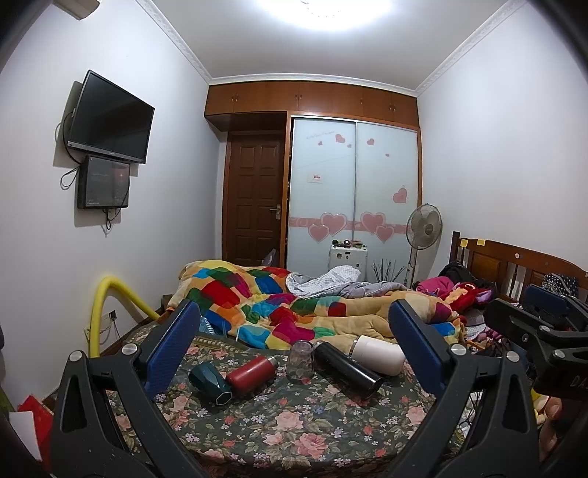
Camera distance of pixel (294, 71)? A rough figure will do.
7 feet.
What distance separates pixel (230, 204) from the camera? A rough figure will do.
10 feet.
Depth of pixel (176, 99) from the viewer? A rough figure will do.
5 feet.
